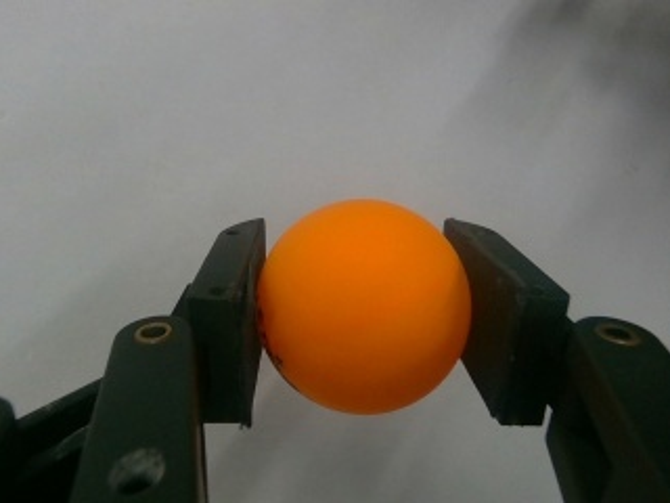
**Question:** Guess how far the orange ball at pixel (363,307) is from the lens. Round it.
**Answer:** 8 cm

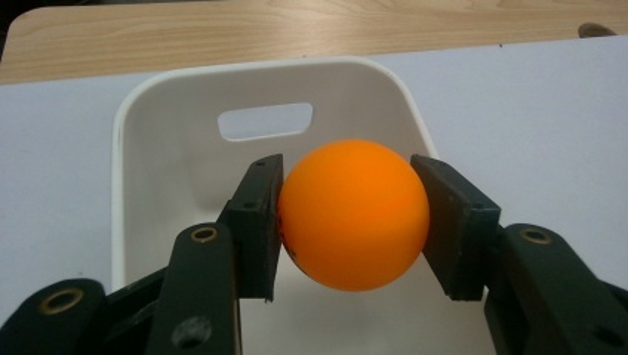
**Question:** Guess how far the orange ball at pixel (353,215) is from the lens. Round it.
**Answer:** 8 cm

